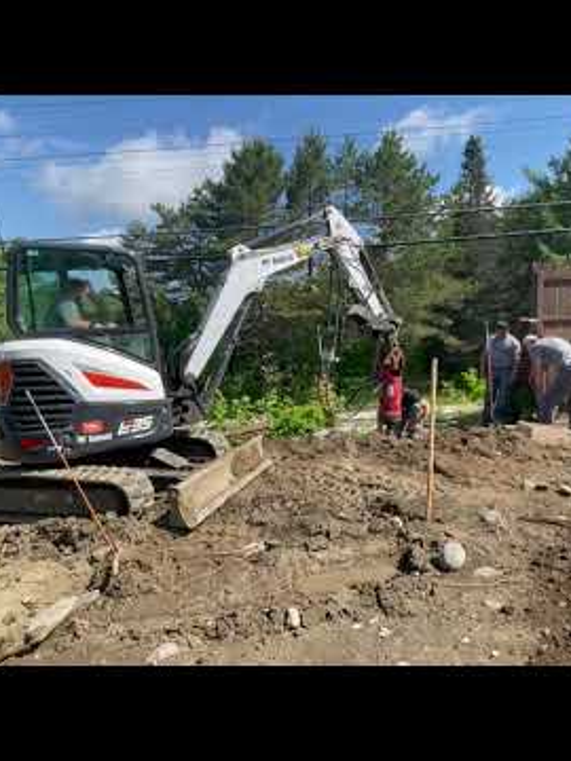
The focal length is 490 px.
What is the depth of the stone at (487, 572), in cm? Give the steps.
Endpoints: (472, 572), (503, 572)
Real size: about 20.5 cm
Apparent size = 503 - 472 = 31 px
Depth = focal length * real size / apparent size = 490 * 20.5 / 31 = 324.0 cm
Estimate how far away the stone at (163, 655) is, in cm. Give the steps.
Endpoints: (146, 662), (180, 646)
Real size: about 19.9 cm
Apparent size = sqrt((180 - 146)^2 + (662 - 646)^2) = 38 px
Depth = focal length * real size / apparent size = 490 * 19.9 / 38 = 256.6 cm
